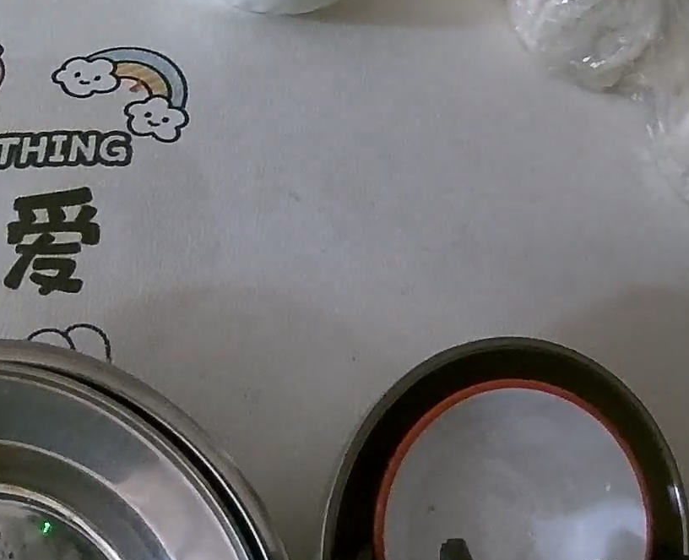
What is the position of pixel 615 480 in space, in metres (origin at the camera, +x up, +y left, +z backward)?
(-0.059, -0.082, -0.171)

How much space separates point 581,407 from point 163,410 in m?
0.119

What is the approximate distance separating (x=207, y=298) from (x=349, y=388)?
0.191ft

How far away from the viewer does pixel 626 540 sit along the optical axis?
0.166 meters

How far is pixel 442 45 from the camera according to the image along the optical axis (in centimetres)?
29.2

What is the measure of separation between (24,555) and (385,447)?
112mm

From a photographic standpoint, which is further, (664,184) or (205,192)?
(664,184)

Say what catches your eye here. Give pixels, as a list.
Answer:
- steel plate (608,385)

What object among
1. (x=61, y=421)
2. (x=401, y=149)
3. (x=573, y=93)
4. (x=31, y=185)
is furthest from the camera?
(x=573, y=93)

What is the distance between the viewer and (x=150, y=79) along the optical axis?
23.5 cm

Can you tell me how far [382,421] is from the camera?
0.159 metres

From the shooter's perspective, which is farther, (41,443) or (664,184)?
(664,184)

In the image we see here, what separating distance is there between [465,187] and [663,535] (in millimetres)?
162

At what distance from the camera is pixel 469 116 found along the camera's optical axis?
11.05 inches

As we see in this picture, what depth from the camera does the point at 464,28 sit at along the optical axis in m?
0.302

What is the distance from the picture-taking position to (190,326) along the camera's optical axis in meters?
0.207

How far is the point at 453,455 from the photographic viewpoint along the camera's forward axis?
17.0 cm

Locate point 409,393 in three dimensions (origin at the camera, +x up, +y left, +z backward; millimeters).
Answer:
(-29, -17, -163)
